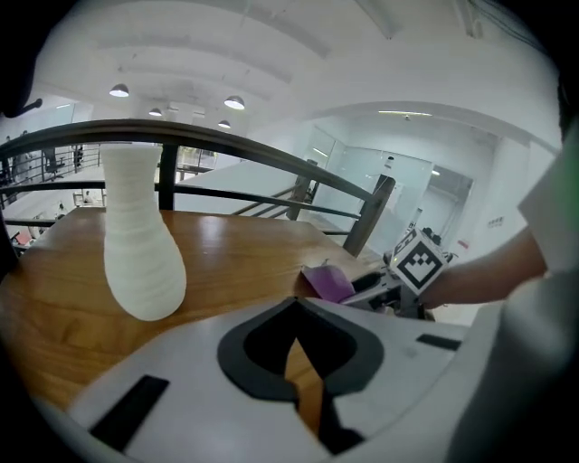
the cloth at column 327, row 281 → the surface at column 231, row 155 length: 55.0 centimeters.
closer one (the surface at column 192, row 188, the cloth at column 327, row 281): The cloth at column 327, row 281.
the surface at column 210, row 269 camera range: 24.3 centimeters.
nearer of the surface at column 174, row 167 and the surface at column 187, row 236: The surface at column 187, row 236.
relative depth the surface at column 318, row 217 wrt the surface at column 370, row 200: 285.1 centimeters.
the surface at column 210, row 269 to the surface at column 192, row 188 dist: 40.5 centimeters.
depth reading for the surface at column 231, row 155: 47.4 centimeters.
